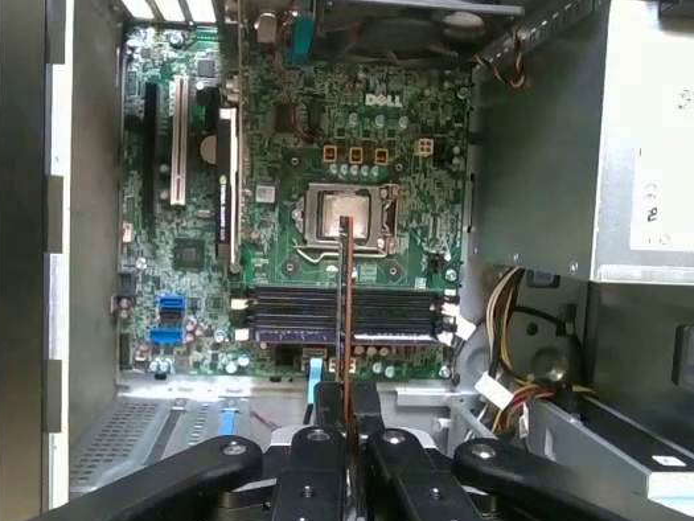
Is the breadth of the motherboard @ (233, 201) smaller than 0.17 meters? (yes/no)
No
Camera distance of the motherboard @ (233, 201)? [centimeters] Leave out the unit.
30.2
